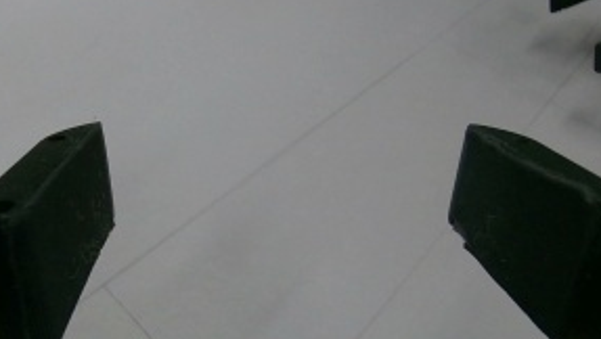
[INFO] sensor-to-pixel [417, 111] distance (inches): 12
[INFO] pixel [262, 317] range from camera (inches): 7
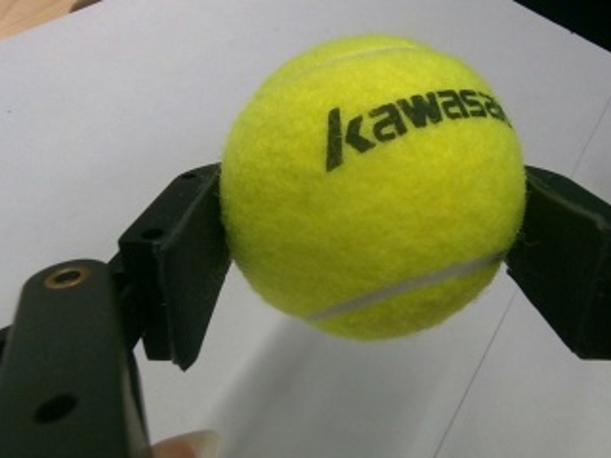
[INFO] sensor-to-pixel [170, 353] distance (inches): 3
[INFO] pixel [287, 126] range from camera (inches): 3
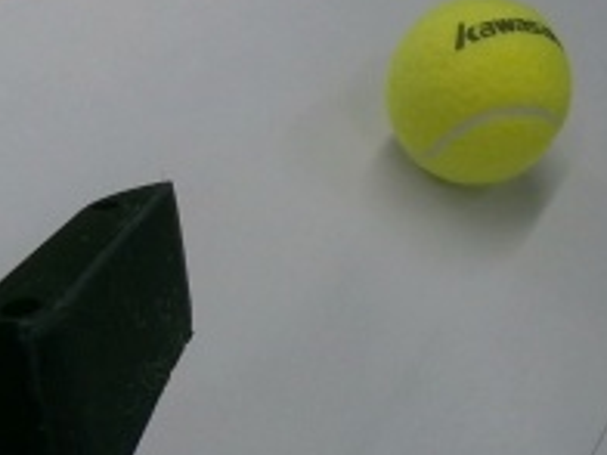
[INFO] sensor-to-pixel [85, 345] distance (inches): 3
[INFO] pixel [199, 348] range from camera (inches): 8
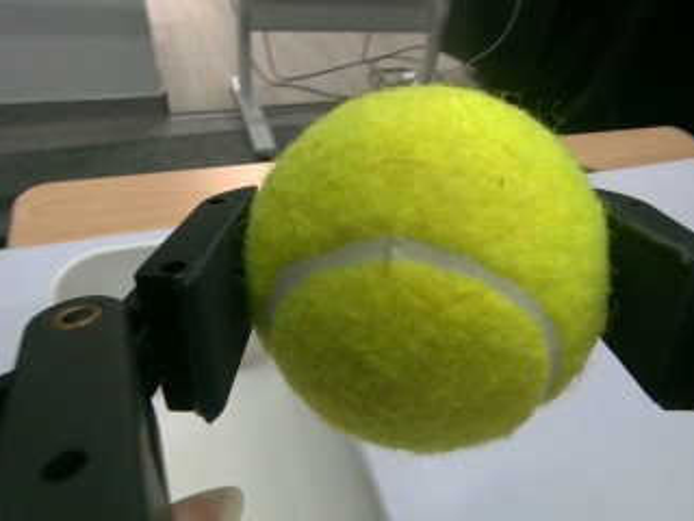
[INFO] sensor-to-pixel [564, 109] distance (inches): 64
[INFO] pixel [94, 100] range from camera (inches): 64
